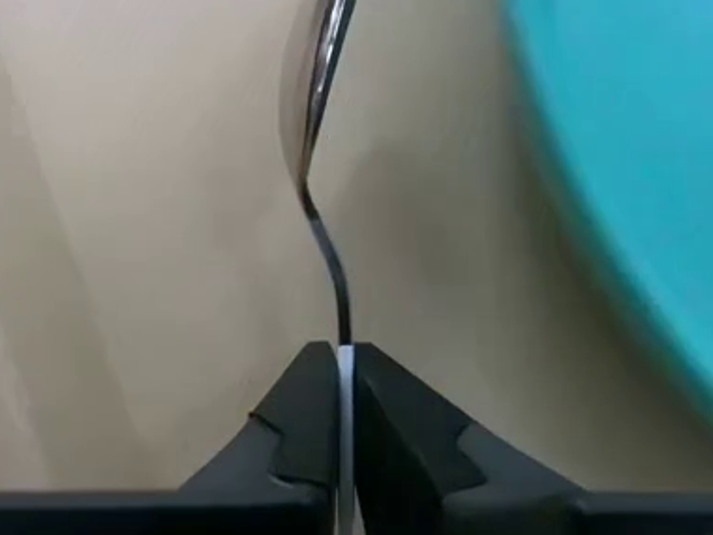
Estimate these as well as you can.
**What distance is the spoon at <327, 77> from the camera at?**
approximately 13.9 centimeters

**If I'm looking through this camera, how far away is the spot at <282, 85>?**
approximately 13.6 centimeters

**How far from the camera would you say the spot at <637, 447> is?**
approximately 14.0 centimeters

**i need the depth for the spot at <698, 199>**
approximately 14.4 centimeters

**Is the spot at <436, 351> less than 10 centimeters out from the lens? Answer yes or no.**
no

